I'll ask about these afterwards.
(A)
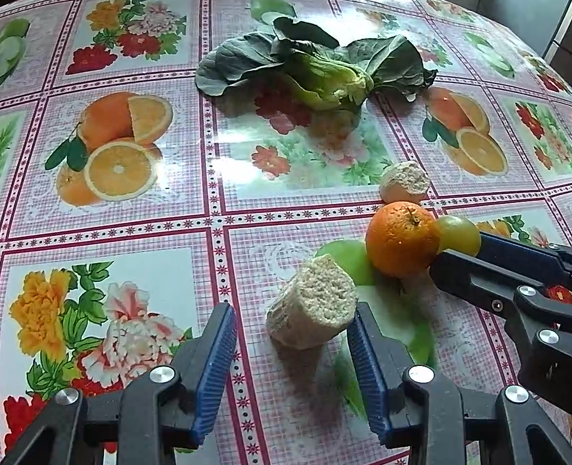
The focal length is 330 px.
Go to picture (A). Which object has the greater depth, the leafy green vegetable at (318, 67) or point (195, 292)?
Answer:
The leafy green vegetable at (318, 67)
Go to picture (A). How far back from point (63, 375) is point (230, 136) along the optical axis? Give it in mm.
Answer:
81 mm
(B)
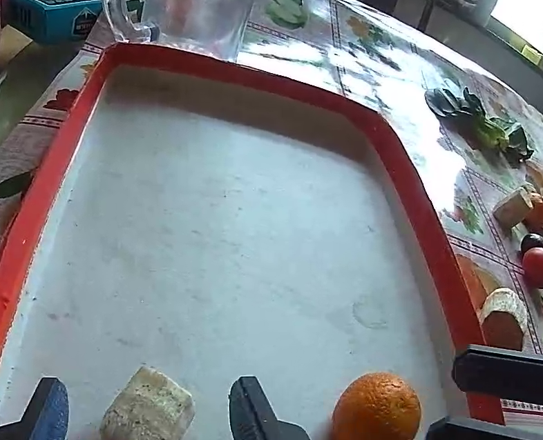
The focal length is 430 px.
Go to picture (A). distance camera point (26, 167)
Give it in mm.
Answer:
156 mm
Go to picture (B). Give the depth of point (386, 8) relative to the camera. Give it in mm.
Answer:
1410 mm
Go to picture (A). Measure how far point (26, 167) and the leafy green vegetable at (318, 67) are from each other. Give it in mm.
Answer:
194 mm
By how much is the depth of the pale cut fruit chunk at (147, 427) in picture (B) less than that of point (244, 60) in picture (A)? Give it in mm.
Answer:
102 mm
